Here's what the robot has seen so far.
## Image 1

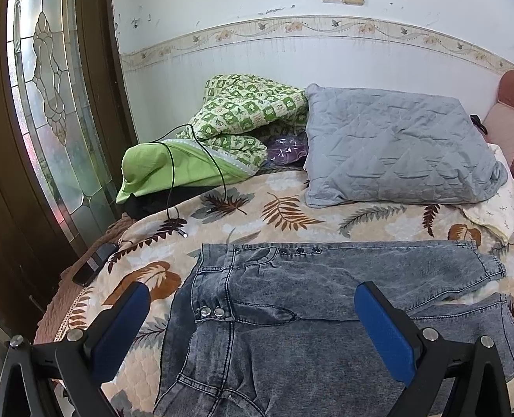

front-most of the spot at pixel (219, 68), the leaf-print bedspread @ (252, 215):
the leaf-print bedspread @ (252, 215)
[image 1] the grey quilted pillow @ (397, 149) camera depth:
551 mm
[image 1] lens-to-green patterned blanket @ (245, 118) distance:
668 mm
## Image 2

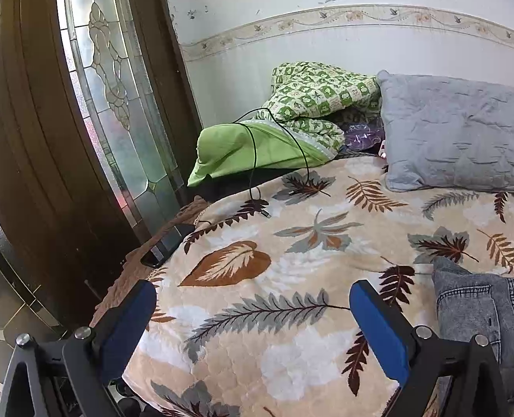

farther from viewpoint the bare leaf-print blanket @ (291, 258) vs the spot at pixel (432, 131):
the spot at pixel (432, 131)
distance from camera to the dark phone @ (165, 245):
517 mm
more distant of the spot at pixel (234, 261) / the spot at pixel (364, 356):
the spot at pixel (234, 261)
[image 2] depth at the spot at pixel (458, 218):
402 mm
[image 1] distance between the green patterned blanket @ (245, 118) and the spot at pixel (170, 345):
603 mm
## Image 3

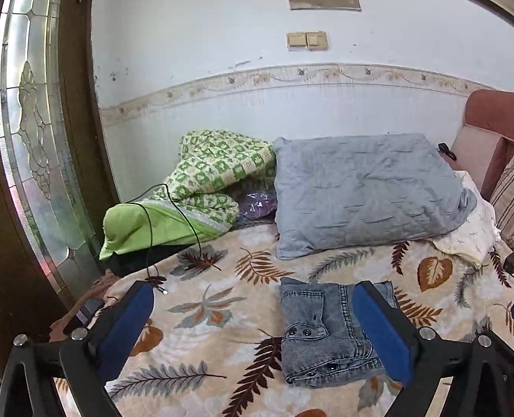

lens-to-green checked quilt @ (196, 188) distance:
718 mm
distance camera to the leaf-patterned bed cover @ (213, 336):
406 mm
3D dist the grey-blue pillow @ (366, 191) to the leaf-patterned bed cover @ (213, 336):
544 mm
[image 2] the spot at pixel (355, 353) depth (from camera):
244 mm
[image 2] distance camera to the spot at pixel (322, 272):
365 mm
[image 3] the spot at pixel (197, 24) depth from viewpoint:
843 mm
